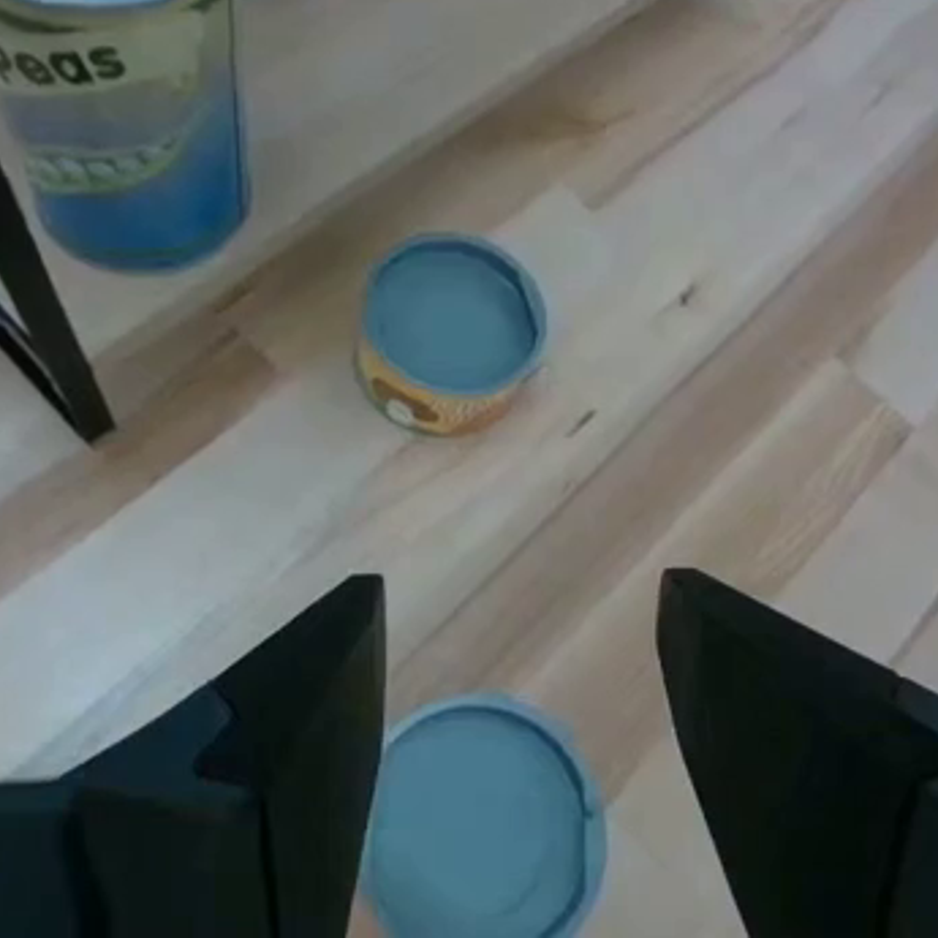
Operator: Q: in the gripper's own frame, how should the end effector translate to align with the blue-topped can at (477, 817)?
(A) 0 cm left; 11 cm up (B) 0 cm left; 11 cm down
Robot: B
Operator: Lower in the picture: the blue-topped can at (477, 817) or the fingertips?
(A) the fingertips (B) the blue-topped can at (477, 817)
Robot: B
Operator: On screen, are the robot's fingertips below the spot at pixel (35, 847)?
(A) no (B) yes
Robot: A
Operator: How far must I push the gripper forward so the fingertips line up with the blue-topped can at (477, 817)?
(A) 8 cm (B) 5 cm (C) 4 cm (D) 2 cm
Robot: A
